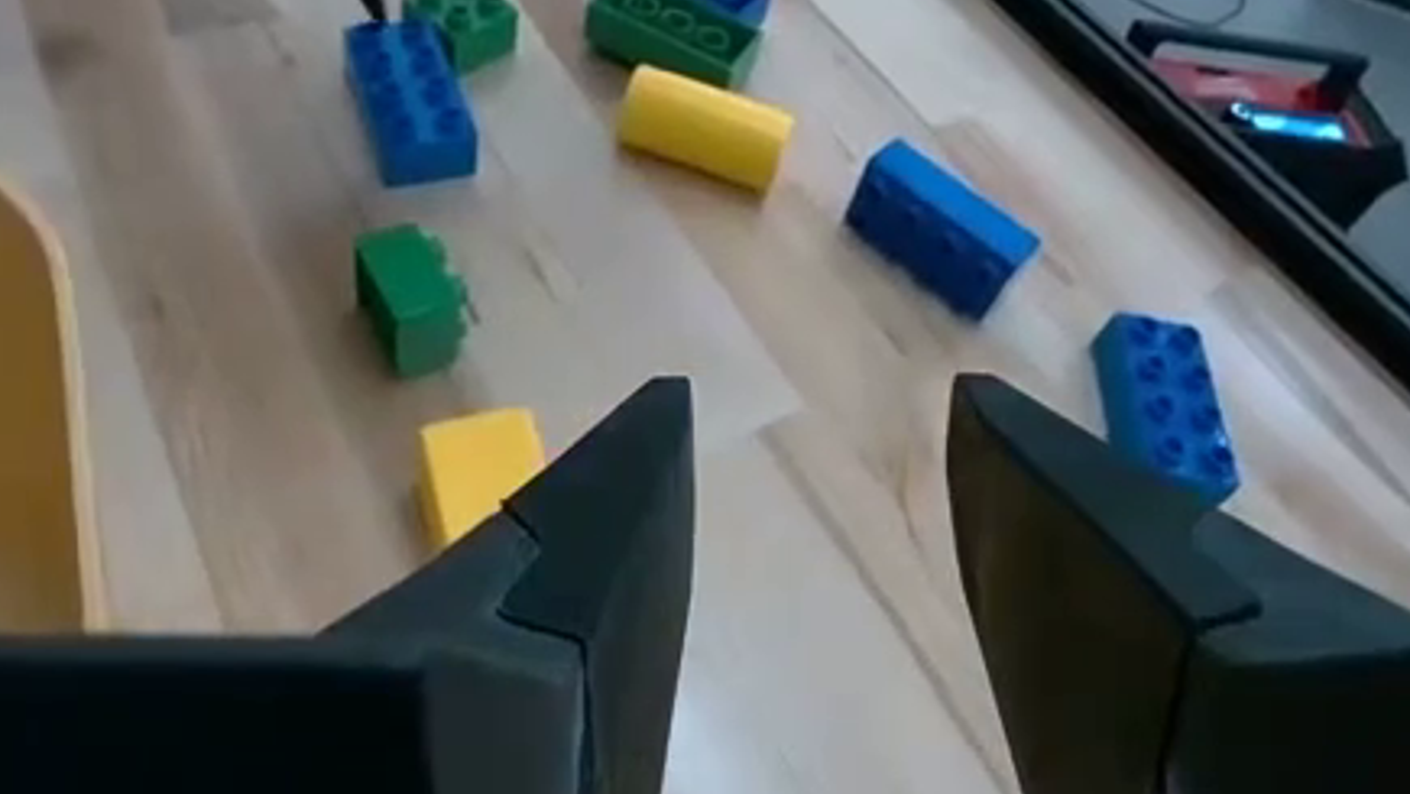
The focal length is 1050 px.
Counting the yellow block at pixel (695, 124) and the blue block at pixel (918, 212), how many lie further left in the image than the blue block at pixel (918, 212): none or one?
A) one
B) none
A) one

A person stands opposite the camera, facing it. Is 'reach right from the yellow block at pixel (695, 124)' the right advice for getting the blue block at pixel (918, 212)?
A) no
B) yes
A) no

